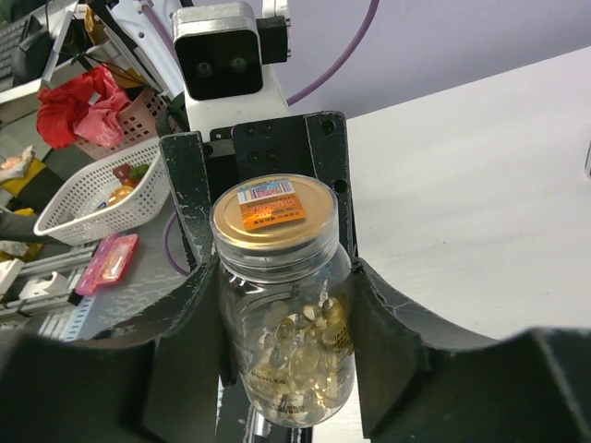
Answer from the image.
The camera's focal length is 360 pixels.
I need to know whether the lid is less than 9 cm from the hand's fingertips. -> yep
